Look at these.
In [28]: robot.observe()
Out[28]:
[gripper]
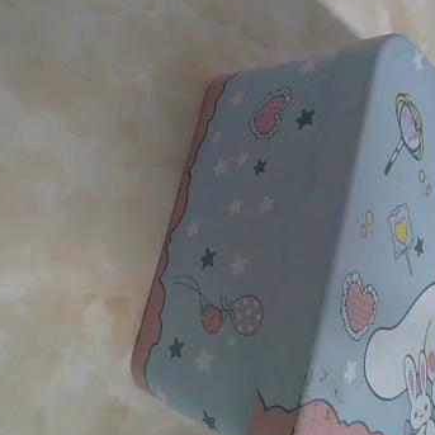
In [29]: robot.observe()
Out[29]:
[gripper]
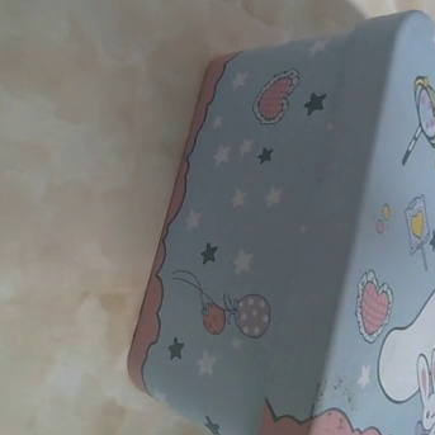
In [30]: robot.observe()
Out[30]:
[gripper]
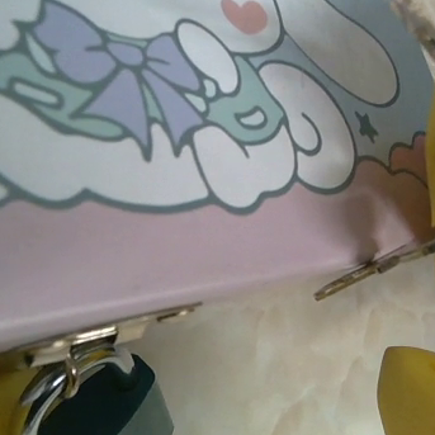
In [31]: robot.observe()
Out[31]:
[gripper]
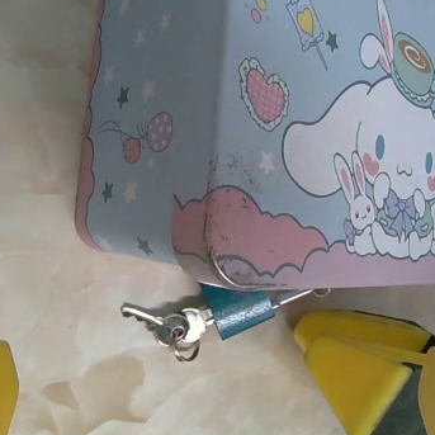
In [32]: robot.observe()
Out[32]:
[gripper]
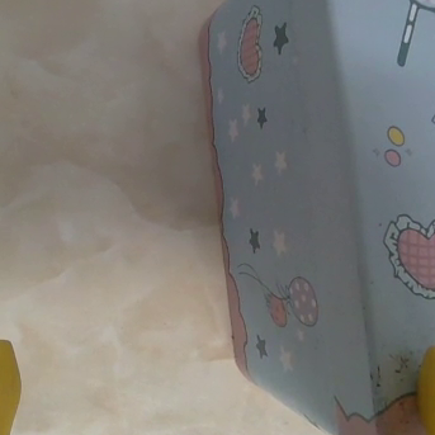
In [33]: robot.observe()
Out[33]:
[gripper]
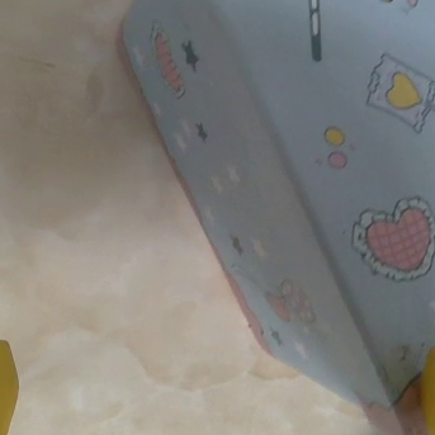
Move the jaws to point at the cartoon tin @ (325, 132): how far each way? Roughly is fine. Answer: 2 cm right, 4 cm up
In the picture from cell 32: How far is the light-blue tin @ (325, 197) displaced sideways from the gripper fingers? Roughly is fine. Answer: 2 cm right
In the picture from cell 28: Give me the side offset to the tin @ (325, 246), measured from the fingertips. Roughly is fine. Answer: 3 cm right
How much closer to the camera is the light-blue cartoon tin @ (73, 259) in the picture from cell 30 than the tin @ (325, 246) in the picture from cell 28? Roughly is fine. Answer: 8 cm
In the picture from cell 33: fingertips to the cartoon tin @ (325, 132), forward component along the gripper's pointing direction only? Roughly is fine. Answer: 2 cm
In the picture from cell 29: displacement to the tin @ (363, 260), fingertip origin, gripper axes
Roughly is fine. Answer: 3 cm right, 0 cm up, 3 cm forward
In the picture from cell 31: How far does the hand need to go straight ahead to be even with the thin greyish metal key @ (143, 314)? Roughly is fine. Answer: 8 cm
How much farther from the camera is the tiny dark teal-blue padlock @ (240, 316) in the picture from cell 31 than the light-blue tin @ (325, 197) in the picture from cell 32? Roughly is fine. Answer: 11 cm
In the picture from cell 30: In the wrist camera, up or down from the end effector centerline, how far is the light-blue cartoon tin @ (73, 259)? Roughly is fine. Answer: 5 cm up
